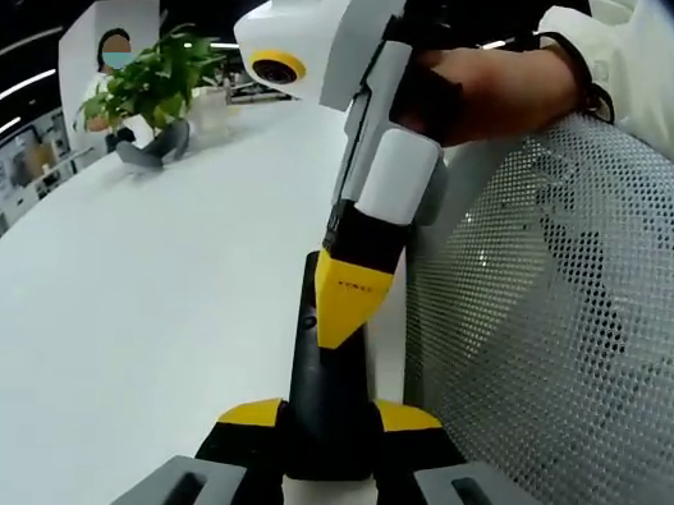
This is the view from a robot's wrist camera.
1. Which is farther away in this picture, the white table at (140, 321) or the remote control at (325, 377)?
the white table
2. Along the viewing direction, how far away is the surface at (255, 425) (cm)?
7.7 centimetres
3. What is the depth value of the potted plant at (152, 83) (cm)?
38.7 centimetres
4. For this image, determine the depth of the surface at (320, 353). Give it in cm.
11.9 centimetres
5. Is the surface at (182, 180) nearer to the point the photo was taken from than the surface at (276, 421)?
no
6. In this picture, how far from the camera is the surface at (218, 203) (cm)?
30.1 centimetres
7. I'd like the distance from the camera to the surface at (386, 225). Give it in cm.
8.9 centimetres
